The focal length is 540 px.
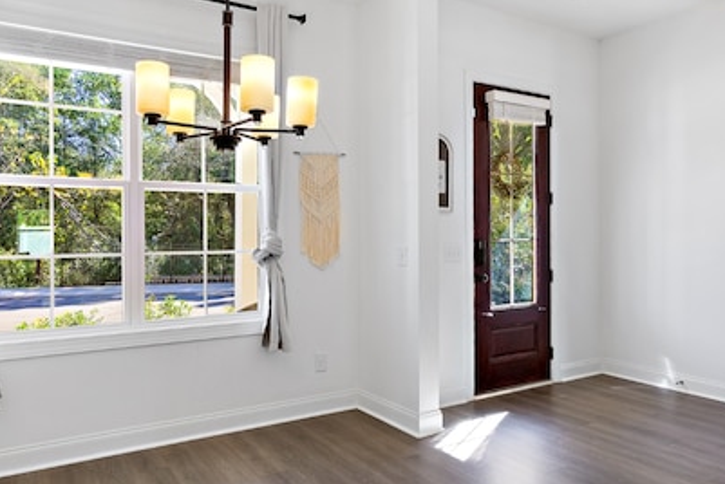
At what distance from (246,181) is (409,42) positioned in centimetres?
143

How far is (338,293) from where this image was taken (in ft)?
13.0

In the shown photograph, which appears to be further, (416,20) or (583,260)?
(583,260)

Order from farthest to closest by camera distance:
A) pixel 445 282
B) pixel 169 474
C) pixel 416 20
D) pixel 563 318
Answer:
pixel 563 318 → pixel 445 282 → pixel 416 20 → pixel 169 474

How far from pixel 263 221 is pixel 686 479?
278 cm

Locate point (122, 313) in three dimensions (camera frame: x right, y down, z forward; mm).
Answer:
(-1465, 432, 3170)

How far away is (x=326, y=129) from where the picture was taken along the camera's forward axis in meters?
3.85

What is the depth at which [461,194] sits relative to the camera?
4.28 metres

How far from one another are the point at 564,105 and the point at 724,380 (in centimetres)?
251

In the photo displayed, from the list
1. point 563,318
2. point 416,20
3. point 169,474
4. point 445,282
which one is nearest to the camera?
point 169,474

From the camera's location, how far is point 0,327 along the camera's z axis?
2821 millimetres

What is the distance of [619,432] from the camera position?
368cm

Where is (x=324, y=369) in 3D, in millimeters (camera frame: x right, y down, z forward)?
(-285, 910, 3895)

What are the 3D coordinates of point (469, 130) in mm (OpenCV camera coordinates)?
(827, -885, 4322)

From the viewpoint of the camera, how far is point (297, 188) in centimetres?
373

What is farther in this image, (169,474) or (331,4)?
(331,4)

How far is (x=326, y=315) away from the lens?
3894mm

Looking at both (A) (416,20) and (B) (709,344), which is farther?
(B) (709,344)

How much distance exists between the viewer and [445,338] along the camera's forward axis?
4.18m

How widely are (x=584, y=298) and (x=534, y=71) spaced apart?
209 centimetres

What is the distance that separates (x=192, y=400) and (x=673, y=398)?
11.9ft

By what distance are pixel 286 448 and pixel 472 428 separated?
1.26m

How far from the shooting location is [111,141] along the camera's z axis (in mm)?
3115
